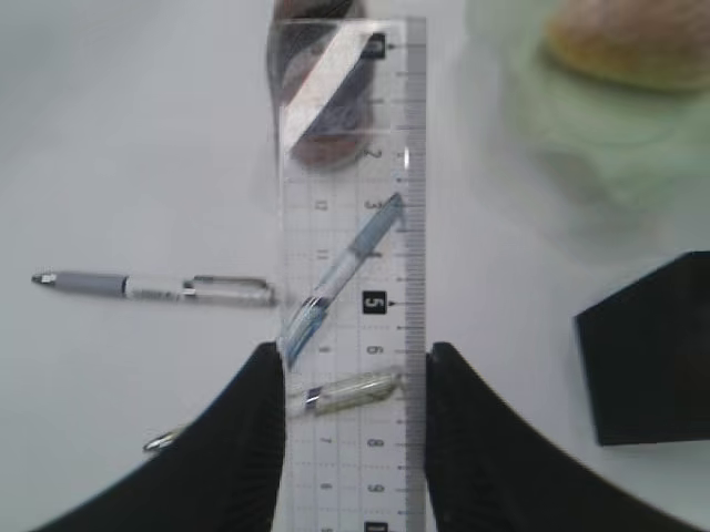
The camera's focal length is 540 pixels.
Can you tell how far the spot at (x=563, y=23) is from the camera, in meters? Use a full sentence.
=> The estimated depth of the spot at (x=563, y=23) from the camera is 0.342 metres.
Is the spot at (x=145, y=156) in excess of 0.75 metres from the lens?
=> no
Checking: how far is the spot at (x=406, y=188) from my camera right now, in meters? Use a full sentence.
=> From where the picture was taken, the spot at (x=406, y=188) is about 0.113 metres away.
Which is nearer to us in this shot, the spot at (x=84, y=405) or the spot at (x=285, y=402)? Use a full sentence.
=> Of the spot at (x=285, y=402) and the spot at (x=84, y=405), the one nearer the lens is the spot at (x=285, y=402).
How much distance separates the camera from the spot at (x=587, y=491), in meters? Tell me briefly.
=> The depth at the spot at (x=587, y=491) is 0.067 metres.
